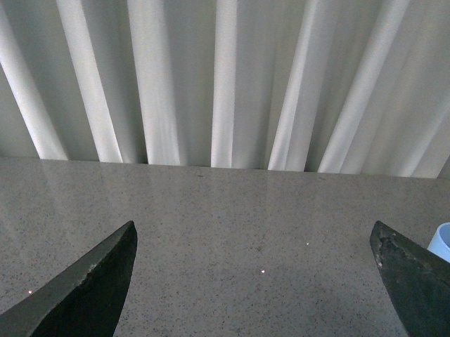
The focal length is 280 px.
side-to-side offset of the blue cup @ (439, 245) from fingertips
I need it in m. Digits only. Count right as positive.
0.252

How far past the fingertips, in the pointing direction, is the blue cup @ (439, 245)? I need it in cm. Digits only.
16.9

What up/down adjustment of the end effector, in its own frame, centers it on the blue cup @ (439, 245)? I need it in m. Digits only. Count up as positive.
-0.175

